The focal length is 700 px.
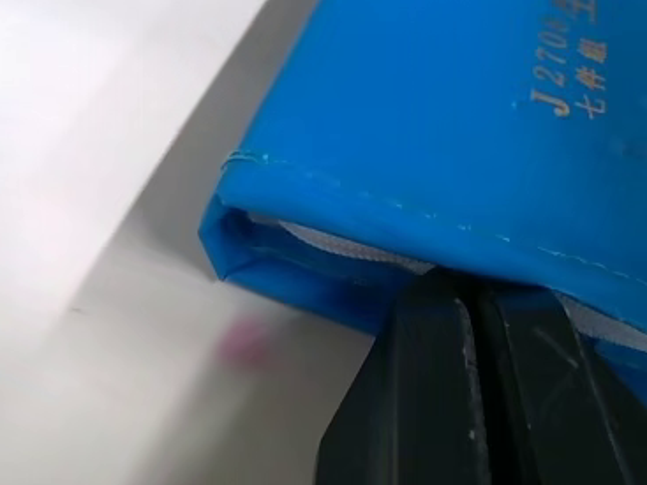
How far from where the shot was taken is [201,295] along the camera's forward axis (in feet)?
0.334

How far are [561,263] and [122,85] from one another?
0.079 m

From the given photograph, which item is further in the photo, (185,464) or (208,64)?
(208,64)

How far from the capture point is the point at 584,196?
3.84 inches

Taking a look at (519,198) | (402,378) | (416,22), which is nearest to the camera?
(402,378)

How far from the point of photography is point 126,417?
9.0 centimetres

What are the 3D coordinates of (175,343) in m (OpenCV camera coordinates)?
(-0.020, 0.013, 0.097)

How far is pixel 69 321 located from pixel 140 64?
0.051 metres

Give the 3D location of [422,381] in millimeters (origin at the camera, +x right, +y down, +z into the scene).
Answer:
(10, 14, 68)

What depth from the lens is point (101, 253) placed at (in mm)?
103

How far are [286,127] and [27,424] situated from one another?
0.161 ft

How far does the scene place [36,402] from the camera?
0.089 meters

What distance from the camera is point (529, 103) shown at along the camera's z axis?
10.9 cm

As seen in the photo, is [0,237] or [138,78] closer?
[0,237]

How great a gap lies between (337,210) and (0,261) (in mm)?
47

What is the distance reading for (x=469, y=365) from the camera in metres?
0.071

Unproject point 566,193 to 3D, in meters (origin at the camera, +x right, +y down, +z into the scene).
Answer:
(0.035, -0.007, 0.097)

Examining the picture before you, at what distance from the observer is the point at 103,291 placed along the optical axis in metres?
0.099

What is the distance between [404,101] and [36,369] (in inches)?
2.45

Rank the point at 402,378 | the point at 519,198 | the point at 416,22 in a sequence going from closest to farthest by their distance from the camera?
1. the point at 402,378
2. the point at 519,198
3. the point at 416,22

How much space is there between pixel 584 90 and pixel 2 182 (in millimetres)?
93

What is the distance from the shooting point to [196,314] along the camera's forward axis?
0.327 ft

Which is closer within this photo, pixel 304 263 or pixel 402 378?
pixel 402 378
